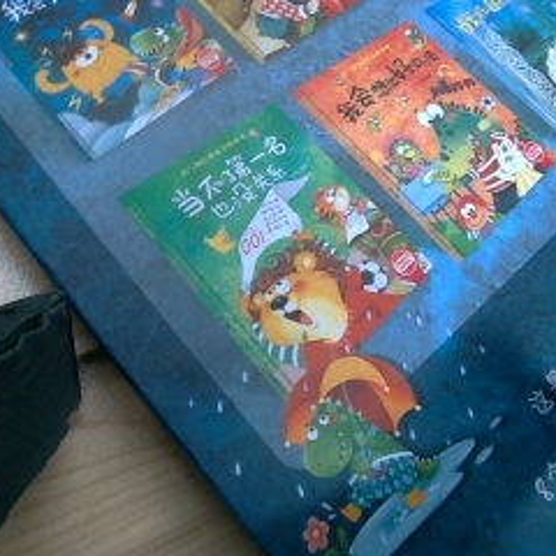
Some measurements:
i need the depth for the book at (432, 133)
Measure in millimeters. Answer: 113
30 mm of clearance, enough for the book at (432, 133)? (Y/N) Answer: N
